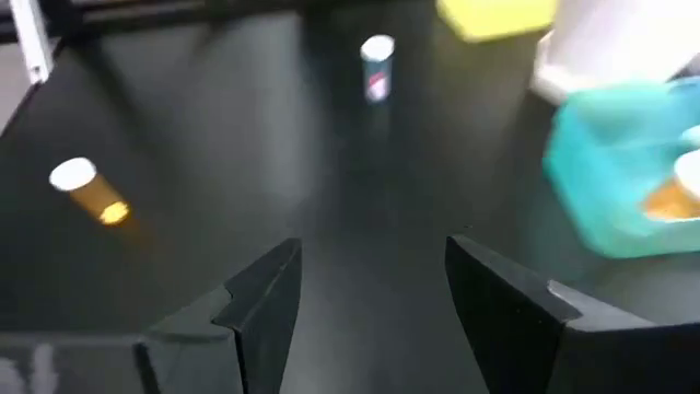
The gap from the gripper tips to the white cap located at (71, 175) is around 26.7 centimeters.
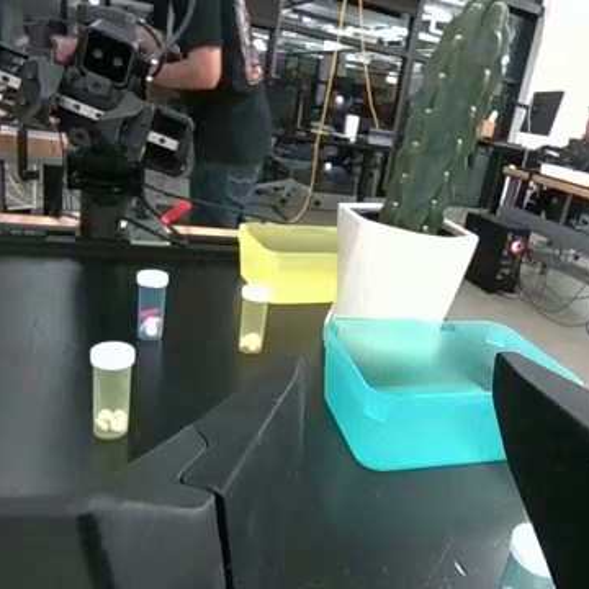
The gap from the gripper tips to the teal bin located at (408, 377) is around 38.0 centimeters.
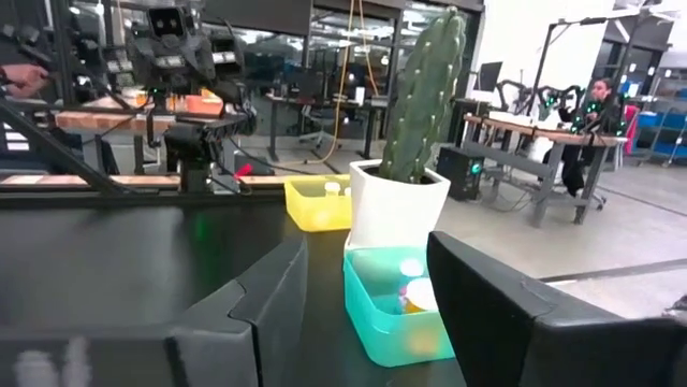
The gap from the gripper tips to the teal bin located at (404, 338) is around 23.8 centimeters.
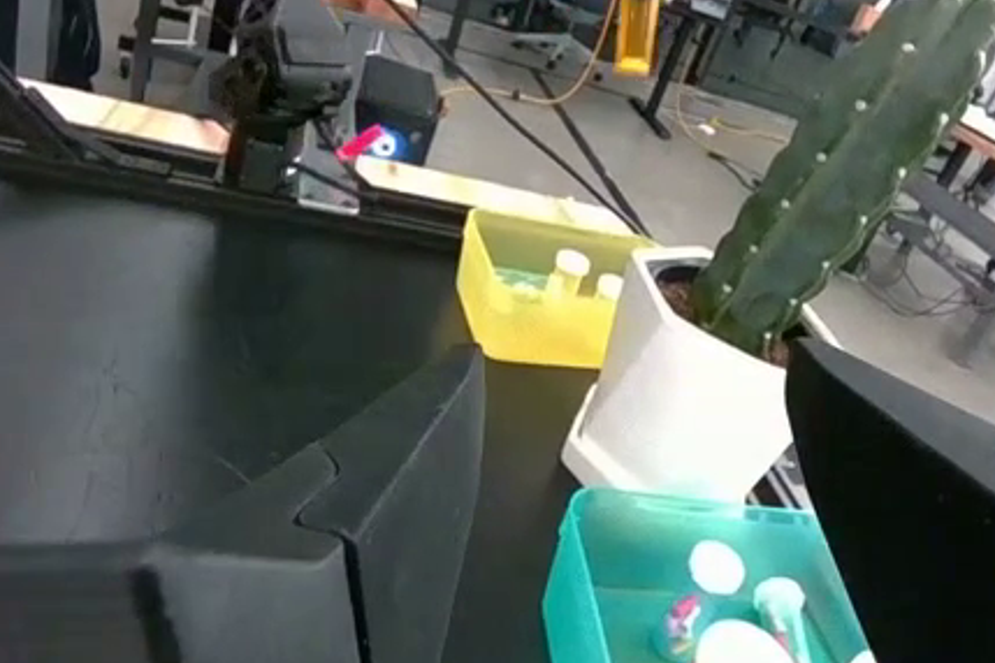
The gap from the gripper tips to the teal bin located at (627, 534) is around 30.7 centimeters.
